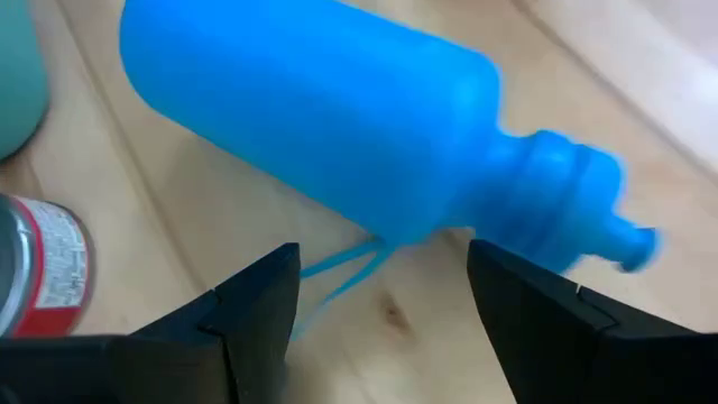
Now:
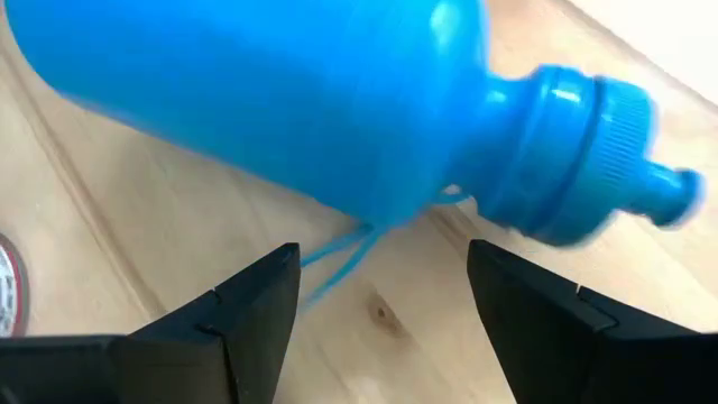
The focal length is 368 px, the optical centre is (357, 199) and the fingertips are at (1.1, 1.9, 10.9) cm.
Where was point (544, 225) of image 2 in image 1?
[532, 255]
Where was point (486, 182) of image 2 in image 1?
[486, 216]
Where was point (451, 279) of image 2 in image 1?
[456, 289]
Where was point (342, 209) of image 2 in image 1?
[361, 223]
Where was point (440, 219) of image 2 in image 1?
[449, 239]
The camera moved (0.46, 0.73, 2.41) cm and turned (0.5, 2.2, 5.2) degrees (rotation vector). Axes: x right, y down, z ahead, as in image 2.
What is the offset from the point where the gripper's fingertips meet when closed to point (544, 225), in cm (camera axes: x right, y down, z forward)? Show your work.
Match in image 1: (532, 255)
Lens distortion: small
Corrected for the turn = (532, 255) rotated by (-0.5, -2.2, -5.2) degrees = (520, 242)
Shift in x = 520 − 544 = -24 px
Pixels from centre = 520 − 357 = 163 px
Depth = (focal length × move right − pixels from centre × move ahead) ÷ shift = (368 × 0.46 − 163 × 2.41) ÷ (-24) = (169.28 − 392.83) ÷ (-24) = -223.55 ÷ (-24) = 9.3 cm
Right of the camera = (x − centre x) × depth ÷ focal length = (544 − 357) × 9.3 ÷ 368 = 4.7 cm
Down from the camera = (y − centre y) × depth ÷ focal length = (225 − 199) × 9.3 ÷ 368 = 0.7 cm
Offset = (right, down, depth) − fingertips = (4.7, 0.7, 9.3) − (1.1, 1.9, 10.9) = (3.6, -1.2, -1.6) cm
Would the fingertips close on that exact spot? maybe
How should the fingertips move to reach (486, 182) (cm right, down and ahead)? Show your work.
Match in image 1: (486, 216)
Lens distortion: small
Corrected for the turn = (486, 216) rotated by (-0.5, -2.2, -5.2) degrees = (472, 208)
Shift in y = 208 − 182 = 26 px
Pixels from centre = 208 − 199 = 9 px
Depth = (focal length × move down − pixels from centre × move ahead) ÷ shift = (368 × 0.73 − 9 × 2.41) ÷ 26 = (268.64 − 21.69) ÷ 26 = 246.95 ÷ 26 = 9.5 cm
Right of the camera = (x − centre x) × depth ÷ focal length = (486 − 357) × 9.5 ÷ 368 = 3.3 cm
Down from the camera = (y − centre y) × depth ÷ focal length = (182 − 199) × 9.5 ÷ 368 = -0.4 cm
Offset = (right, down, depth) − fingertips = (3.3, -0.4, 9.5) − (1.1, 1.9, 10.9) = (2.2, -2.3, -1.4) cm
Would the fingertips close on that exact spot? no
